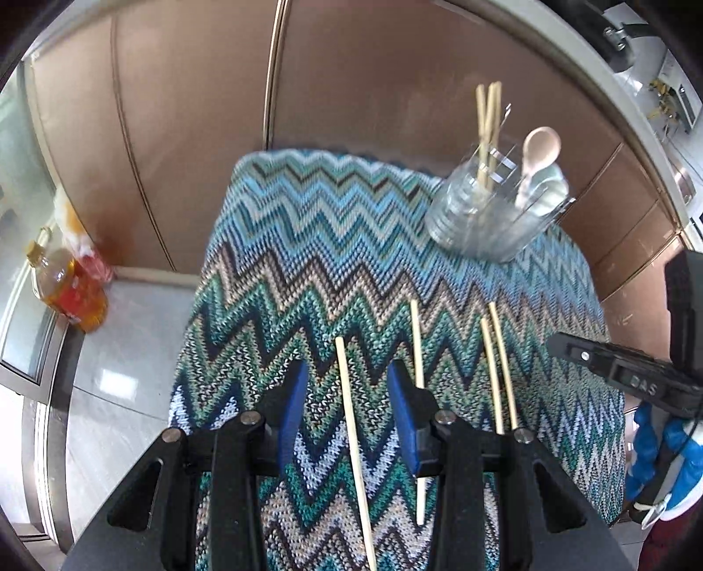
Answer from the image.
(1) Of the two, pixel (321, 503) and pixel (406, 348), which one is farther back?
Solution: pixel (406, 348)
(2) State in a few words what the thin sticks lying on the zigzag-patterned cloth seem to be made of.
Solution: Wood or bamboo
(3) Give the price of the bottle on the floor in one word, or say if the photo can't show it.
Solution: Unknown
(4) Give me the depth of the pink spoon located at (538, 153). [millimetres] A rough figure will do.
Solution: Somewhere near 210 millimetres.
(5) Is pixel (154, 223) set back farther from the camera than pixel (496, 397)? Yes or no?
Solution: Yes.
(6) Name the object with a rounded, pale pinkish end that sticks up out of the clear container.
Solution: A spoon
